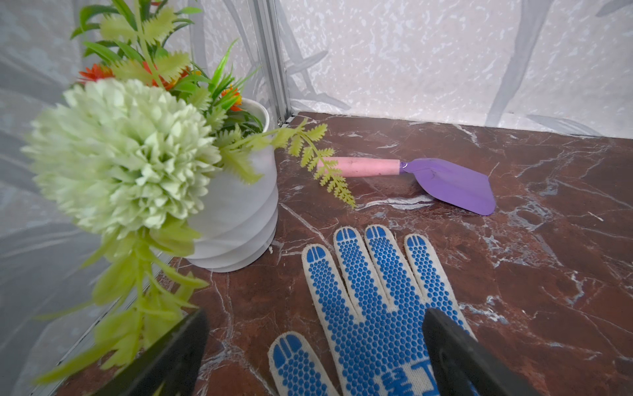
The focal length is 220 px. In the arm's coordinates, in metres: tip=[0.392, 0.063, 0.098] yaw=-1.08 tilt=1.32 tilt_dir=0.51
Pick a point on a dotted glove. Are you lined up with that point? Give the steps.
Dotted glove: pixel (370, 310)
Going straight down, the gripper lands at: (325, 376)
Error right in the image ~ 0.038 m
Error up in the image ~ 0.039 m
Image right, in the arm's axes = (cos(yaw), sin(yaw)) = (cos(-1.08), sin(-1.08)) = (0.471, -0.882)
Image up, in the arm's axes = (-sin(yaw), cos(yaw)) = (0.882, 0.471)
Move = error right * image right + error up * image up = 0.038 * (0.471, -0.882) + 0.039 * (0.882, 0.471) = (0.052, -0.015) m
Target = tip + move = (0.392, 0.063) + (0.052, -0.015) = (0.444, 0.048) m
Length of the move = sqrt(0.052**2 + (-0.015)**2) = 0.054 m
Lined up (within 0.02 m)? 0.054 >= 0.02, so no
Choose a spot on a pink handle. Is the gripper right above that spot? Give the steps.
Pink handle: pixel (354, 167)
Going straight down, the gripper lands at: (325, 376)
Error right in the image ~ 0.047 m
Error up in the image ~ 0.187 m
Image right, in the arm's axes = (cos(yaw), sin(yaw)) = (cos(-1.08), sin(-1.08)) = (0.471, -0.882)
Image up, in the arm's axes = (-sin(yaw), cos(yaw)) = (0.882, 0.471)
Move = error right * image right + error up * image up = 0.047 * (0.471, -0.882) + 0.187 * (0.882, 0.471) = (0.187, 0.047) m
Target = tip + move = (0.392, 0.063) + (0.187, 0.047) = (0.579, 0.110) m
Length of the move = sqrt(0.187**2 + 0.047**2) = 0.193 m
Lined up (within 0.02 m)? 0.193 >= 0.02, so no
